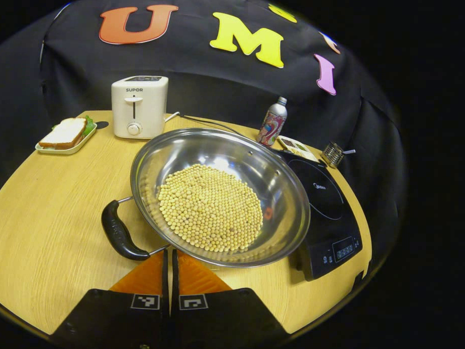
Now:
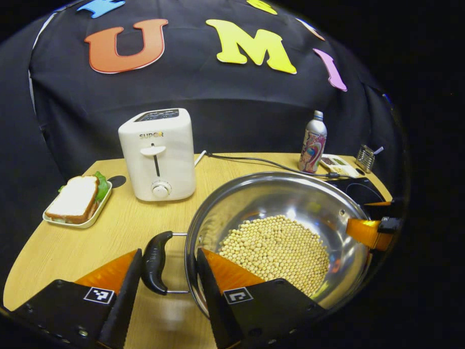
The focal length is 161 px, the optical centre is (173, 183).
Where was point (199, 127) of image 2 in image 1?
[179, 94]
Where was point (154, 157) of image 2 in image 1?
[133, 103]
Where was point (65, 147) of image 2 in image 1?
[59, 100]
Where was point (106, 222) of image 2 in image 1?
[87, 151]
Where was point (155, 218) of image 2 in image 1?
[126, 151]
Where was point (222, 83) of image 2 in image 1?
[208, 63]
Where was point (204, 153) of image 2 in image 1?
[177, 113]
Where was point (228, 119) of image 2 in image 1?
[205, 92]
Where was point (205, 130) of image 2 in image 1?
[184, 98]
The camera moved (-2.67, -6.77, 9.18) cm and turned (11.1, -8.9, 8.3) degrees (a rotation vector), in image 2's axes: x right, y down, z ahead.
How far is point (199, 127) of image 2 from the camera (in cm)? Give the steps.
Same point in image 1: (179, 94)
Lens distortion: too large to triangulate
Estimated depth ≈ 51.0 cm
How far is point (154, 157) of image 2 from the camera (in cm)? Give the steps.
Same point in image 1: (133, 103)
Lens distortion: too large to triangulate
Estimated depth ≈ 22.8 cm
